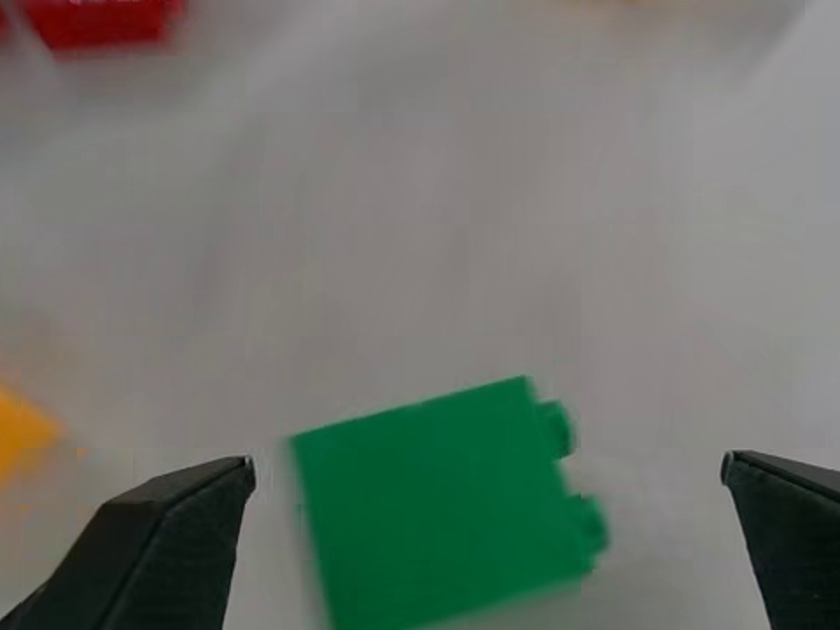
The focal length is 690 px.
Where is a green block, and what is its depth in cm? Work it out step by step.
Location: (443, 510)
Opposite edges: (311, 544), (564, 476)
Apparent size = √((564 - 311)² + (544 - 476)²) = 262 px
Real size ≈ 3.8 cm
Distance = focal length × real size / apparent size = 690 × 3.8 / 262 = 10.0 cm
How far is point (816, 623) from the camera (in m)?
0.078
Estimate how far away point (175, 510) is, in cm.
7.6
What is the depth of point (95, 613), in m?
0.061
